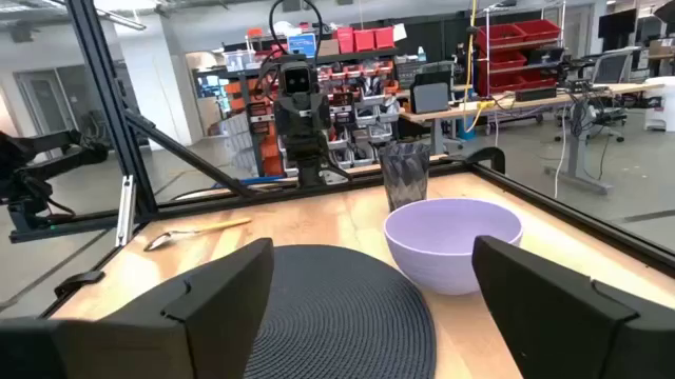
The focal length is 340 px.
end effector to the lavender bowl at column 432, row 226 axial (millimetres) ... 306
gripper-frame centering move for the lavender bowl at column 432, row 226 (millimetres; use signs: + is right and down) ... [111, 144]
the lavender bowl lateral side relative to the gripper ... right
